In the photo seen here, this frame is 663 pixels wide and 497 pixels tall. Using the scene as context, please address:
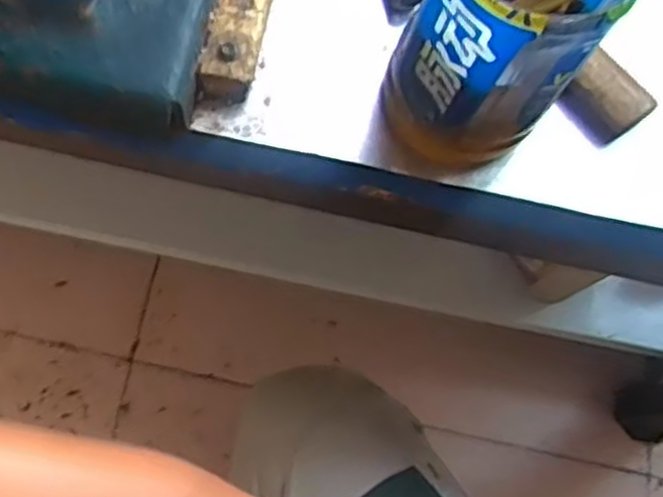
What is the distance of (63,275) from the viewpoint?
89.2 centimetres

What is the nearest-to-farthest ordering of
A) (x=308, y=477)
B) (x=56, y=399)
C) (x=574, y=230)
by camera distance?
(x=574, y=230) → (x=308, y=477) → (x=56, y=399)

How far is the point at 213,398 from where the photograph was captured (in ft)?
2.792

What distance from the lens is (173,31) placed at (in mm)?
396

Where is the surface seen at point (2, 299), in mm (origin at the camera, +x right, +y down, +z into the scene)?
(-387, 62, 866)

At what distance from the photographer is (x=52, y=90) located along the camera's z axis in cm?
39.0

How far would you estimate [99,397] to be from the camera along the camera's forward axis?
838mm

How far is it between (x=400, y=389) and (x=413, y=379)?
0.019 m

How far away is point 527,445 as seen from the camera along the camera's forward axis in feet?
3.037

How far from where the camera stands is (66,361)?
0.847 metres

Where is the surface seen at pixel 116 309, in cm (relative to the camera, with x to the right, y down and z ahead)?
(-25.7, 7.4, 89.6)

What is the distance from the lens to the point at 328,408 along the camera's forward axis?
64.5 centimetres

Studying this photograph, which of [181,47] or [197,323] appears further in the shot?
[197,323]

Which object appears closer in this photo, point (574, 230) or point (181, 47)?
point (181, 47)

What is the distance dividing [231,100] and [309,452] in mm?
305

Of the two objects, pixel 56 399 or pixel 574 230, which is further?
pixel 56 399

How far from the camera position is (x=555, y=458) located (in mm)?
902

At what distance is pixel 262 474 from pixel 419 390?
1.165ft

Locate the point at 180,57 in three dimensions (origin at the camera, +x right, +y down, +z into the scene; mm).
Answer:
(-80, -101, 395)

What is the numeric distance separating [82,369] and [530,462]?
50.4 centimetres

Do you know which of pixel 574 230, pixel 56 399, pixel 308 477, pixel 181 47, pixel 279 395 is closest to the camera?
pixel 181 47

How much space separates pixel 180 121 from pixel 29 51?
86mm

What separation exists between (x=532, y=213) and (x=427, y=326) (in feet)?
1.594
